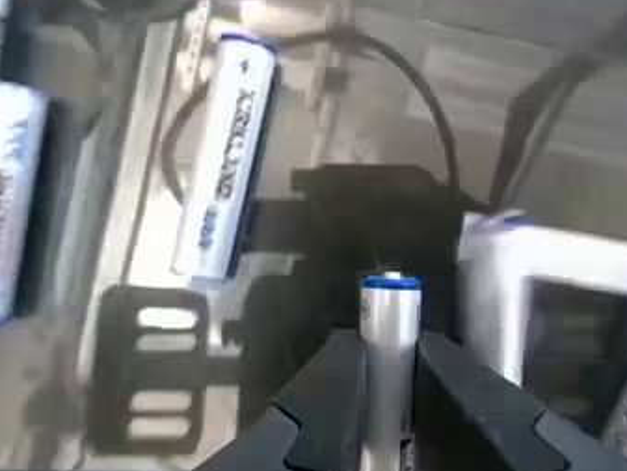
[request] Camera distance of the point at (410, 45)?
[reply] The range from the camera to the point at (410, 45) is 10.8cm.
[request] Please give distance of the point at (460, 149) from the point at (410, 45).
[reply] Measured in 3D, the distance from the point at (460, 149) to the point at (410, 45) is 2.1cm.
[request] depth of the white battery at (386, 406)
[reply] The camera is separated from the white battery at (386, 406) by 9.0cm.
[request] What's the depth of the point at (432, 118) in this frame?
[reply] The camera's distance to the point at (432, 118) comes out to 10.8cm.
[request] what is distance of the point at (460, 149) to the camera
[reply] The estimated depth of the point at (460, 149) from the camera is 10.8cm.
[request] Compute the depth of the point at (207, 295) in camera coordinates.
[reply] In camera coordinates, the point at (207, 295) has a depth of 11.1cm.
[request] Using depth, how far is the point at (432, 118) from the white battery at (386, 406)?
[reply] The straight-line distance between the point at (432, 118) and the white battery at (386, 406) is 5.1cm.
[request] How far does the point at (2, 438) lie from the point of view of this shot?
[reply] The point at (2, 438) is at a depth of 11.3cm.
